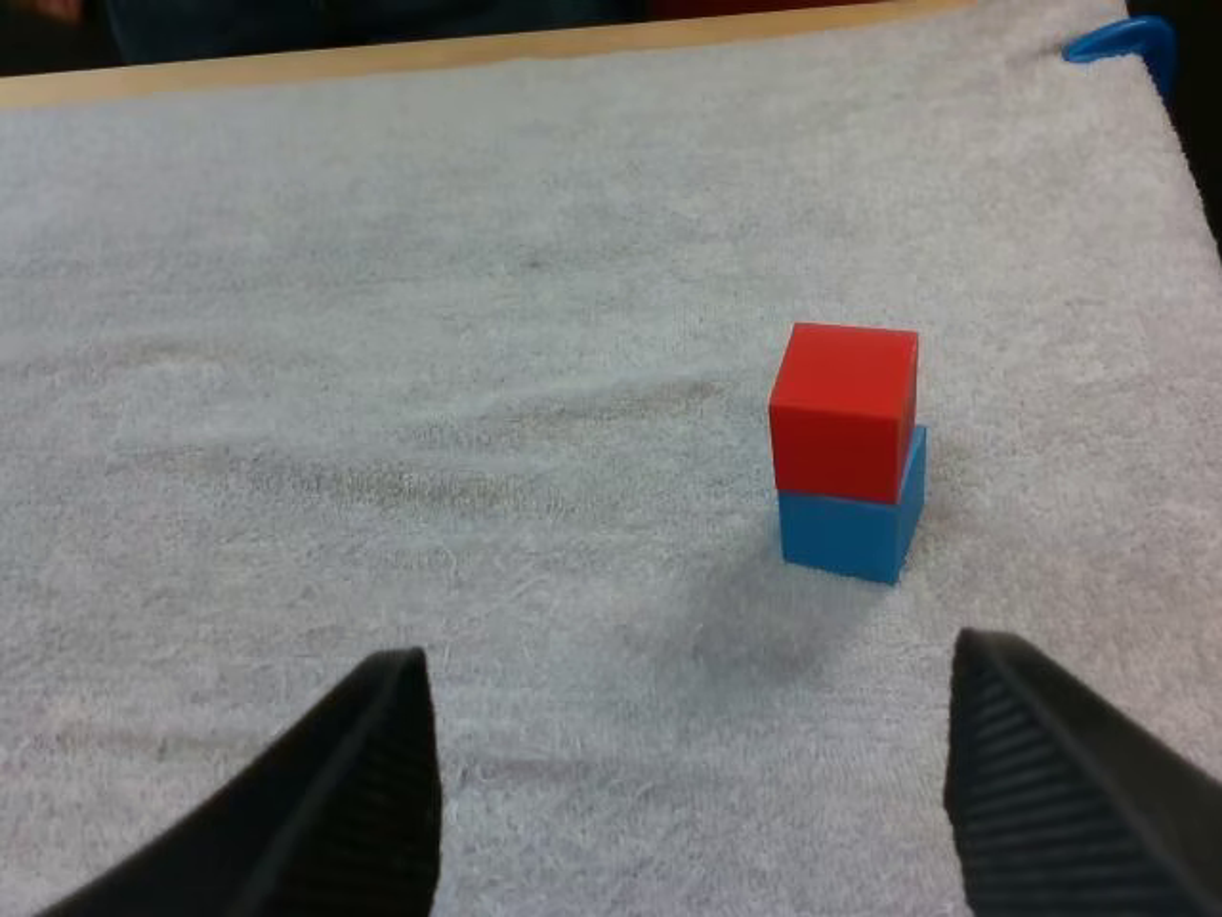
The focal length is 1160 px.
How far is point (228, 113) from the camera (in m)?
0.696
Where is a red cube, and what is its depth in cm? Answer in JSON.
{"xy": [842, 405], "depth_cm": 34.7}
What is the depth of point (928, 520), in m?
0.411
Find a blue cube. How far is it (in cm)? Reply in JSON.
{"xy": [860, 539], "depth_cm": 38.4}
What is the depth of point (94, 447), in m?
0.504
